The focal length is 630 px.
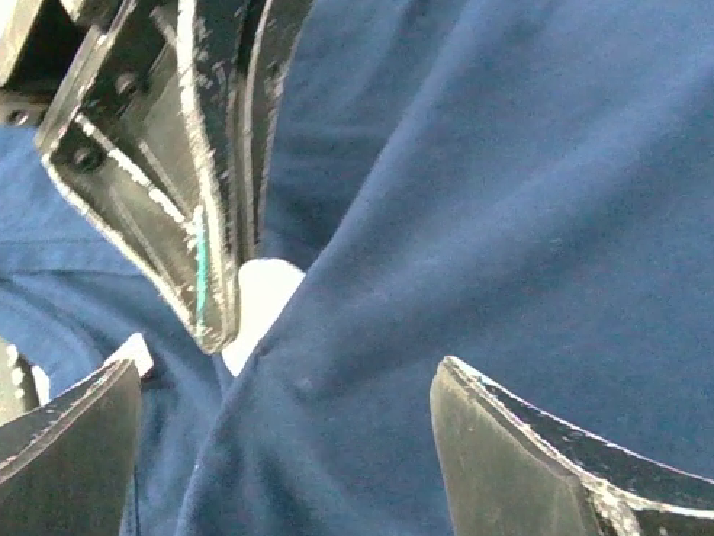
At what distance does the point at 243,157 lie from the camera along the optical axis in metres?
0.179

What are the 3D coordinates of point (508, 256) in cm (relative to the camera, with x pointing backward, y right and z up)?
(-22.6, 5.2, 0.4)

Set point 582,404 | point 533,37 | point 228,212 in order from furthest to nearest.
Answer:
point 533,37
point 582,404
point 228,212

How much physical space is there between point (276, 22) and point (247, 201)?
5.0 cm

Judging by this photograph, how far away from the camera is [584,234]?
0.735 feet

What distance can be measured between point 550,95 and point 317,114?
9.3 cm

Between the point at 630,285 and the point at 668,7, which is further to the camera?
the point at 668,7

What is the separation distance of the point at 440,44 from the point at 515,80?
38 mm

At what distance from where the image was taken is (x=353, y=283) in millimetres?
225

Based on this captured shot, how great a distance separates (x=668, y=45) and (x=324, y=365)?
0.177 meters

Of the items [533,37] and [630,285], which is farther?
[533,37]

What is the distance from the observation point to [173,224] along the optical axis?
7.26 inches

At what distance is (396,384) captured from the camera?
21.2 cm

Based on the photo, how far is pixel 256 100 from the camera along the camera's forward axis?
0.180 metres

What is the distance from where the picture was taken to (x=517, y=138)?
0.808 ft

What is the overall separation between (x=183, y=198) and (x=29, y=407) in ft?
0.410

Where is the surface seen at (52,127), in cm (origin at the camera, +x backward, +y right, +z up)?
(-18.1, -9.1, 4.2)

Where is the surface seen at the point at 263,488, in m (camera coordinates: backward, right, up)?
(-0.194, -0.030, -0.070)

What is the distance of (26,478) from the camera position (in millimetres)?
77

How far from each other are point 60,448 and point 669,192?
0.687 feet

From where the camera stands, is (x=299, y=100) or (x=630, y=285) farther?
(x=299, y=100)

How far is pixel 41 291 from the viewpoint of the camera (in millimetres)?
256

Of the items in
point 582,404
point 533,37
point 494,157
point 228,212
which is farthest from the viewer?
point 533,37
